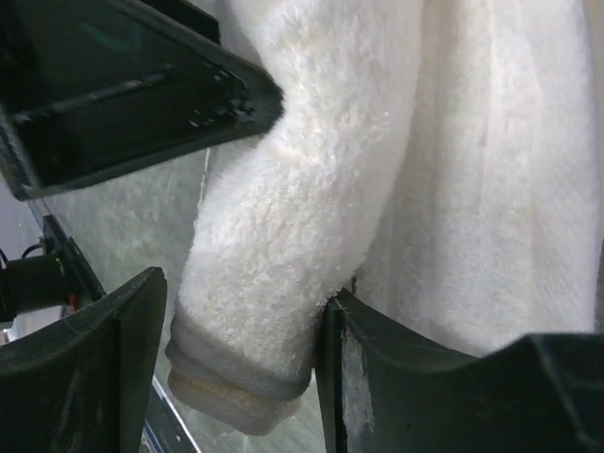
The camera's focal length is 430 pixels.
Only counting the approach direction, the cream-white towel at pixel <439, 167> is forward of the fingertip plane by 0.5 inches.
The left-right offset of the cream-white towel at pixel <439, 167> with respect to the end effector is 2.4 inches to the right.
